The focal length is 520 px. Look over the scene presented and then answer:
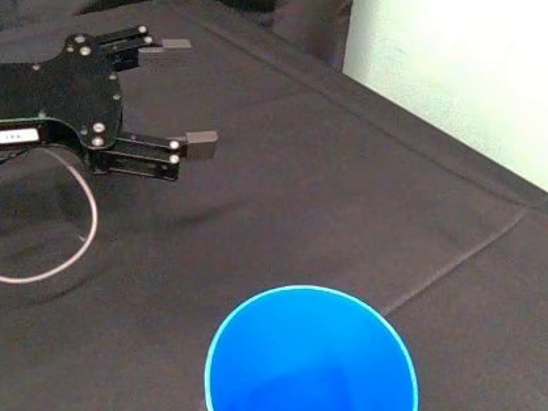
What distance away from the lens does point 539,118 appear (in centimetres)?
73.1

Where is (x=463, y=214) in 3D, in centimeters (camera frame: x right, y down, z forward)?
(15.7, 0.8, 43.2)

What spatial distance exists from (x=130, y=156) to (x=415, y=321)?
0.693 feet

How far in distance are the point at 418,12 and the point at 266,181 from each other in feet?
1.732

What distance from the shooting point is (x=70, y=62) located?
31.1 centimetres

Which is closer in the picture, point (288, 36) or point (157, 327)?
point (157, 327)

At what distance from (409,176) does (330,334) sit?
32.5cm

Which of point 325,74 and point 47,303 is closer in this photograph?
point 47,303

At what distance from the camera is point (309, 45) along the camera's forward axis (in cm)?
84.7

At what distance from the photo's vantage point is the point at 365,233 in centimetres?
40.9

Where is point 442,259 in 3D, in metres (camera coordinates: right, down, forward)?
(0.127, 0.041, 0.390)

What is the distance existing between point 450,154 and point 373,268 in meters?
0.181

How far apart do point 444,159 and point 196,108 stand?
25.3 cm

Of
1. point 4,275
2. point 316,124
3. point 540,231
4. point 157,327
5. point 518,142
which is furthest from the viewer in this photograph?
point 518,142

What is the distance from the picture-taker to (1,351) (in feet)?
1.011

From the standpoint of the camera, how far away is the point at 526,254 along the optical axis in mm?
400

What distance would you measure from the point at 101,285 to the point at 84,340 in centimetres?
4.6

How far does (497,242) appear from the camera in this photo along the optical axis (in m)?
0.408

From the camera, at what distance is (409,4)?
33.29 inches

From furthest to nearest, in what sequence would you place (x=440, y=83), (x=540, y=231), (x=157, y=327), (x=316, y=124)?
(x=440, y=83)
(x=316, y=124)
(x=540, y=231)
(x=157, y=327)

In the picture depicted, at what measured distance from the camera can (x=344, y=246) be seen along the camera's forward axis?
1.302ft

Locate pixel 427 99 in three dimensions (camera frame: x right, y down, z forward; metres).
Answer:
(0.255, -0.175, 0.878)

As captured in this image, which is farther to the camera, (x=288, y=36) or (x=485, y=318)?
(x=288, y=36)
